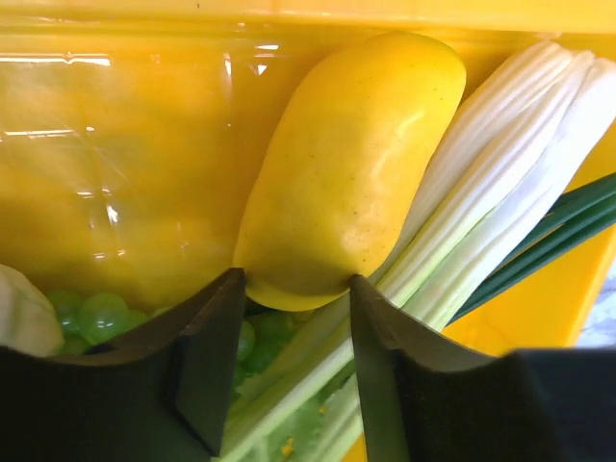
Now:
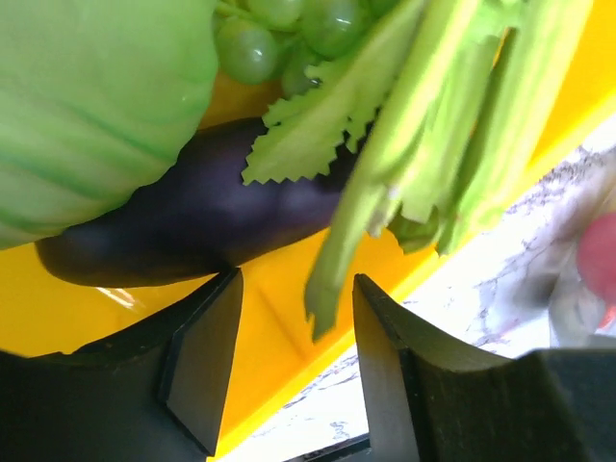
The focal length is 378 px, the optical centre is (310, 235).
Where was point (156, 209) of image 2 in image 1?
out of view
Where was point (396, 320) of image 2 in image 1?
on the gripper
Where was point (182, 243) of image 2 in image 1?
out of view
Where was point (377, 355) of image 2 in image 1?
on the gripper
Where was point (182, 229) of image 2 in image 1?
out of view
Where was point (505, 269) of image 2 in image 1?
out of view
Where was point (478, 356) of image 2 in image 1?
on the gripper
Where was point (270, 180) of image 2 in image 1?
out of view
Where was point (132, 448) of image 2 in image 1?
on the gripper
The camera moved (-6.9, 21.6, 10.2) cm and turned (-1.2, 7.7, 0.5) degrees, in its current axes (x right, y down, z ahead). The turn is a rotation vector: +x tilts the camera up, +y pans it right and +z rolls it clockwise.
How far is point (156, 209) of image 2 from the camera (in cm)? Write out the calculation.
Same point in image 1: out of view, so can't triangulate
Depth ≈ 10.7 cm
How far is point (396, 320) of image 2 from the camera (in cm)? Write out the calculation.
Same point in image 1: it moves with the camera, so can't triangulate
Depth ≈ 9.4 cm
